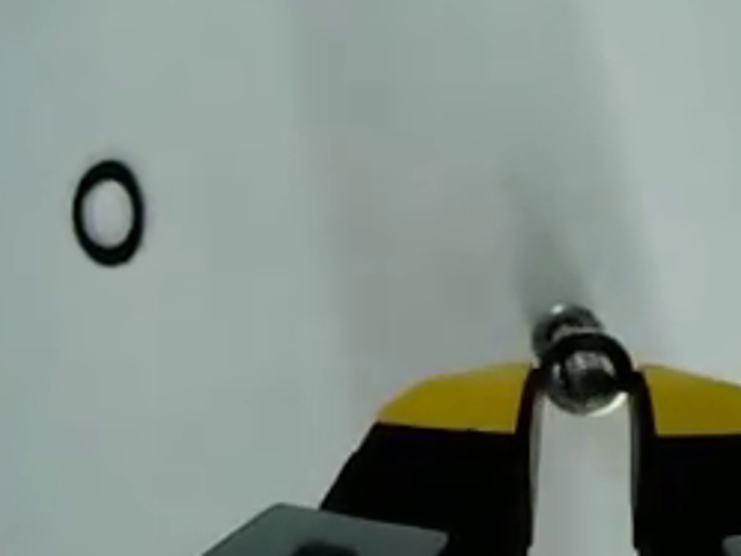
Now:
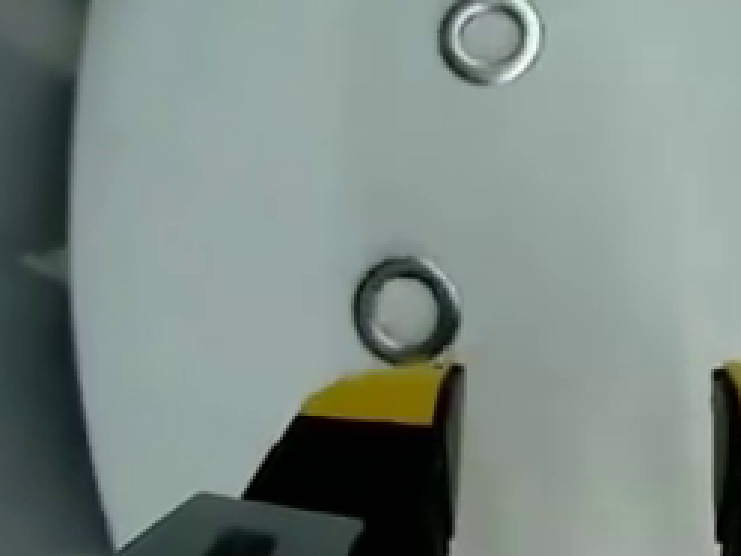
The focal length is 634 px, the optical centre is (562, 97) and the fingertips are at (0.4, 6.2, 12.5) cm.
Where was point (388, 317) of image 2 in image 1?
[103, 223]
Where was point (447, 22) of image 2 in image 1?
out of view
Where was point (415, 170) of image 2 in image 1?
[123, 77]
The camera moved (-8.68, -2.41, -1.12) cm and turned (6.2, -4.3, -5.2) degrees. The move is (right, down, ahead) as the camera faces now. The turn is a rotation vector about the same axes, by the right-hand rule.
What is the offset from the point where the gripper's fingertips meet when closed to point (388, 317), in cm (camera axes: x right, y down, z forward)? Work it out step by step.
Same point in image 1: (103, 223)
Lens distortion: too large to triangulate
Estimated depth: about 18.3 cm
Right of the camera: about -5.4 cm
Down from the camera: about 6.8 cm
Offset = (right, down, depth) - fingertips = (-5.4, 6.8, 18.3) - (0.4, 6.2, 12.5) = (-5.8, 0.6, 5.8) cm
Between the fingers? no
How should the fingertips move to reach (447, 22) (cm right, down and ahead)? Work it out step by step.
Same point in image 1: out of view, so can't triangulate
Estimated depth: about 21.6 cm
Right of the camera = (x - centre x) * depth / focal length = (447 - 562) * 21.6 / 634 = -3.9 cm
Down from the camera = (y - centre y) * depth / focal length = (22 - 97) * 21.6 / 634 = -2.6 cm
Offset = (right, down, depth) - fingertips = (-3.9, -2.6, 21.6) - (0.4, 6.2, 12.5) = (-4.3, -8.8, 9.1) cm
Between the fingers? no
